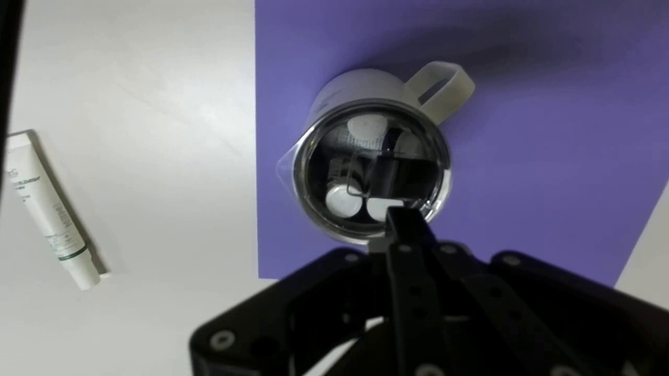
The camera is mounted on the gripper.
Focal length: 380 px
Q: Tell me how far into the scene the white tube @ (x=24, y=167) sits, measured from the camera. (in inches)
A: Maybe 12.0 in.
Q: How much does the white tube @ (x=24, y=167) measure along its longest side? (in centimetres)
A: 14.2 cm or so.
